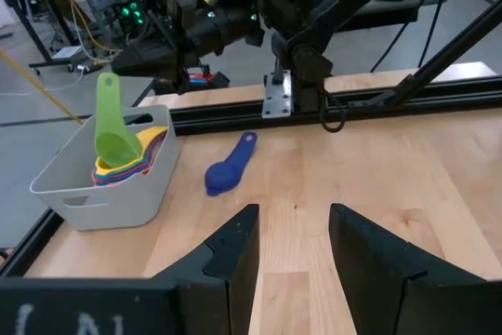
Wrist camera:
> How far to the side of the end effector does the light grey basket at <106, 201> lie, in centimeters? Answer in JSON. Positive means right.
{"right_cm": -20.3}
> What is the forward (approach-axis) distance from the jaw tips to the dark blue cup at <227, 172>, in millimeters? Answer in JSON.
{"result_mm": 305}
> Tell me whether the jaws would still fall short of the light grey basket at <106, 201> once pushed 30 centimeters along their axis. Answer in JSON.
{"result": false}
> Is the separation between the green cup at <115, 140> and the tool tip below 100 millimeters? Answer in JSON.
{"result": false}
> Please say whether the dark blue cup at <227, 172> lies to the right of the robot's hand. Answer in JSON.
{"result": false}
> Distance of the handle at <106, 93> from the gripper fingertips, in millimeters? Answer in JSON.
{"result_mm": 332}
